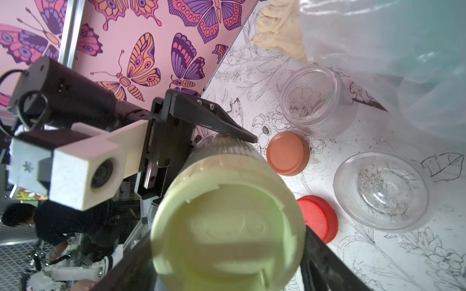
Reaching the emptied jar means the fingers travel 0.117 metres to the right, 0.031 metres up and 0.154 metres forward.
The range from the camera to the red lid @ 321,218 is 0.250 metres.
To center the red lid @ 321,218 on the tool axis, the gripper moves 0.139 metres to the right and 0.120 metres down.
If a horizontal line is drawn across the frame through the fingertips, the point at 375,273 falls below it.
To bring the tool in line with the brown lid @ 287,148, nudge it right.
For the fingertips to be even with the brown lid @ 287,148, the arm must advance 0.224 metres.
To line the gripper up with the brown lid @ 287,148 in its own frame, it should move 0.113 metres to the right and 0.065 metres down.
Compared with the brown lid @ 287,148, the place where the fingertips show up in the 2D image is lower.
